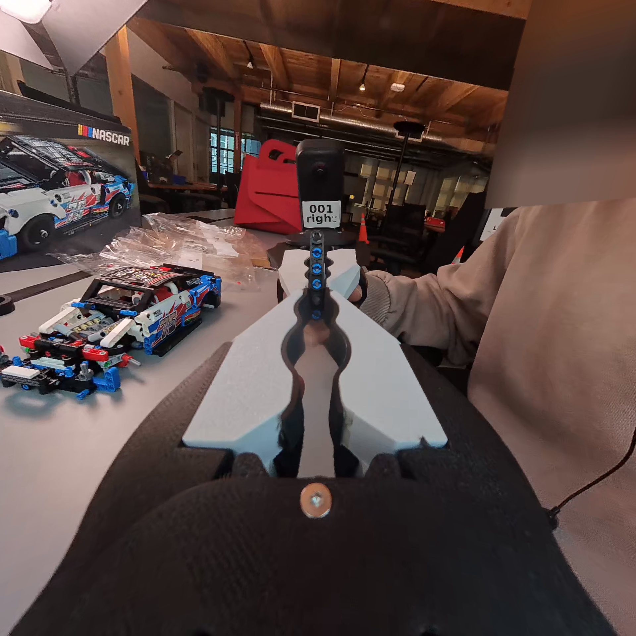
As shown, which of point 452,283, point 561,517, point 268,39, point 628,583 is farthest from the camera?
point 268,39

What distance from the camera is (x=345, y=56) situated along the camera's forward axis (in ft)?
11.42

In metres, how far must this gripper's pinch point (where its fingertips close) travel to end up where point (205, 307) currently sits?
0.35

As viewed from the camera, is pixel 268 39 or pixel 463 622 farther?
pixel 268 39

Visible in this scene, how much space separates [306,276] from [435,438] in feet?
0.46

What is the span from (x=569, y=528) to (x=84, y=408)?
0.37 m

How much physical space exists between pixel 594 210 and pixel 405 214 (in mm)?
4407

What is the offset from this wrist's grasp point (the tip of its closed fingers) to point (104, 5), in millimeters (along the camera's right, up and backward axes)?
(-320, 453, -247)

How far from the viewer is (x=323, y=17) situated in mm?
3181

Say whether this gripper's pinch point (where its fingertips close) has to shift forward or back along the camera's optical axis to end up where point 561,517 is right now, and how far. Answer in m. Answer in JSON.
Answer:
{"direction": "forward", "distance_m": 0.024}

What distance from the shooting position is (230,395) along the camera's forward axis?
75 millimetres

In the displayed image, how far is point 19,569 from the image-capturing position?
138 millimetres

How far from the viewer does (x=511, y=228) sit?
0.32 m

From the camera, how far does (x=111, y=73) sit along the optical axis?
125.09 inches

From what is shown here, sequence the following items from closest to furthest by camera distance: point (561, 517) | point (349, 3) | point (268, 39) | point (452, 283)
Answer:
point (561, 517) < point (452, 283) < point (349, 3) < point (268, 39)

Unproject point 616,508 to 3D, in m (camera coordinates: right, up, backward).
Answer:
(0.174, -0.111, -0.156)

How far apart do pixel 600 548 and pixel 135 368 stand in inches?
15.43

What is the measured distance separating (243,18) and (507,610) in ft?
16.53

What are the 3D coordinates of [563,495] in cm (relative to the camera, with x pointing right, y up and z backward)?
(16.7, -12.1, -18.2)

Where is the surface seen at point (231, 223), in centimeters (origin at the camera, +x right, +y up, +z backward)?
(-37.2, 40.5, -114.2)

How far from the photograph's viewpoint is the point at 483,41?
3132mm

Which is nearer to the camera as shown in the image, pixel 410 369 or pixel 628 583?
pixel 410 369

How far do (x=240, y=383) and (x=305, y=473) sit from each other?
0.17m

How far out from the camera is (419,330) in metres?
0.38

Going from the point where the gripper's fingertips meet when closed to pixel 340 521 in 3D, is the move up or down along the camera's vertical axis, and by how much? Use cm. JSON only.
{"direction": "down", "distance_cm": 5.1}

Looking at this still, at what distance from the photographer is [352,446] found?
72 mm

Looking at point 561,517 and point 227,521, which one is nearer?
point 227,521
